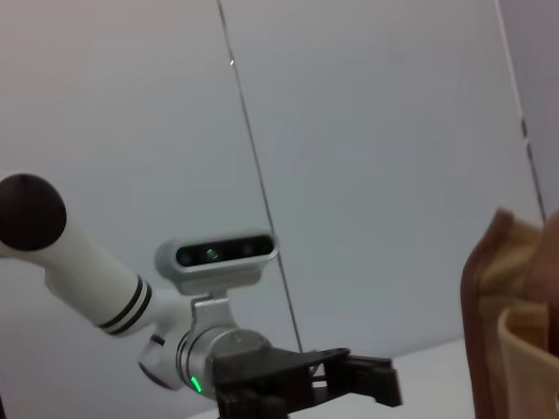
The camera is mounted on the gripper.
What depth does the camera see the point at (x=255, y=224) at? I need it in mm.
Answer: 889 millimeters
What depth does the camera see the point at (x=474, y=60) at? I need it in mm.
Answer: 943 millimeters
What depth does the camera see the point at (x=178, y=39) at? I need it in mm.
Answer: 872 millimeters
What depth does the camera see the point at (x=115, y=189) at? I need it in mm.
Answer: 857 millimeters
